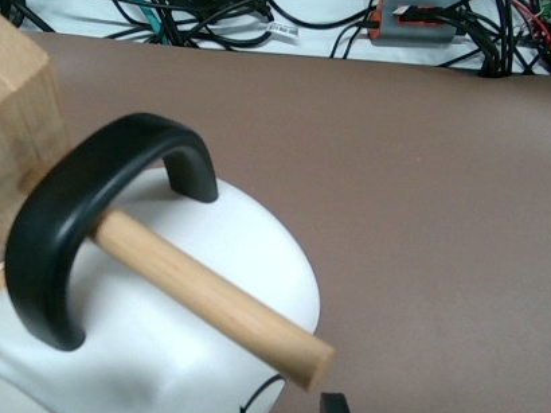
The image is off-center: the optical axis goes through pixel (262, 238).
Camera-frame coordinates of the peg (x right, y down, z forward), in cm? (-1.2, 1.3, 10.6)
